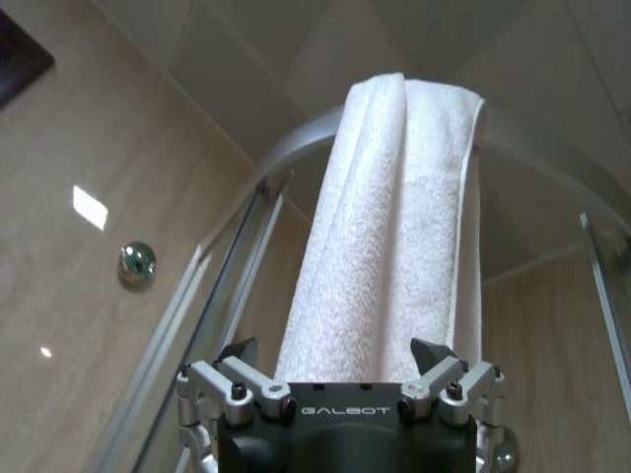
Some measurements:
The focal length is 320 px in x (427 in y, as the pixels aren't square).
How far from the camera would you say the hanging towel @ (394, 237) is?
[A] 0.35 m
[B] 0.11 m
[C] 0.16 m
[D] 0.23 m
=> A
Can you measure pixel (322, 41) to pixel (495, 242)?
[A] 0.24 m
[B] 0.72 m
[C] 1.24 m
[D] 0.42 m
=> B
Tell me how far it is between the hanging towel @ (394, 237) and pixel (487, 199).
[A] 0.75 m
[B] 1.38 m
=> A
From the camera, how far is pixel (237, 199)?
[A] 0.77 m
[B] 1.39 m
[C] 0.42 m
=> A
